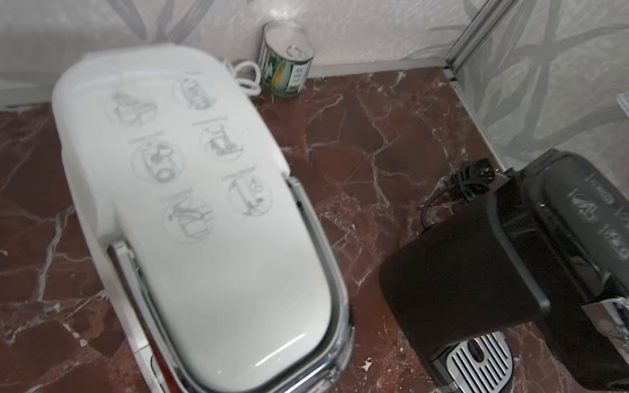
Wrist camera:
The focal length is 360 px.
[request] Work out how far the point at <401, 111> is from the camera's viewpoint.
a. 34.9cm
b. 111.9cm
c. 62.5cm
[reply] c
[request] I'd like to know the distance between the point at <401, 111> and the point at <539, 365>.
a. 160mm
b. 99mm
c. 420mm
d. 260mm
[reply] c
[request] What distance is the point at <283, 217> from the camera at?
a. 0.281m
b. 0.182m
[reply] b
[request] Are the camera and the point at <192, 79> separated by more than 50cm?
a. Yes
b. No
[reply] b
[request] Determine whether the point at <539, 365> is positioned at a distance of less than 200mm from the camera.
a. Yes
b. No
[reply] b
